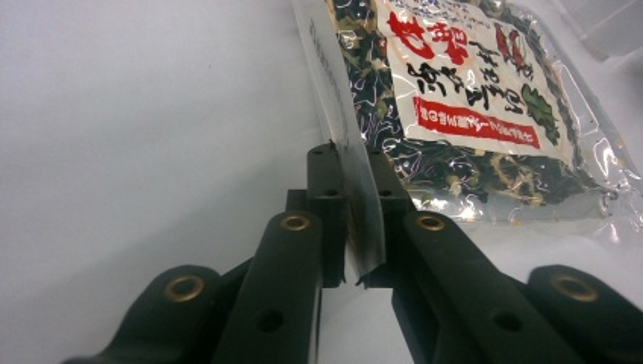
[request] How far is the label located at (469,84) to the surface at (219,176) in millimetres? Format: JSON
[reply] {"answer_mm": 122}
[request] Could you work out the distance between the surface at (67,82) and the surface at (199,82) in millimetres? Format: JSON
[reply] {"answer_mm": 38}
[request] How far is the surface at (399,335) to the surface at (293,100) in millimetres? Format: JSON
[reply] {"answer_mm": 95}
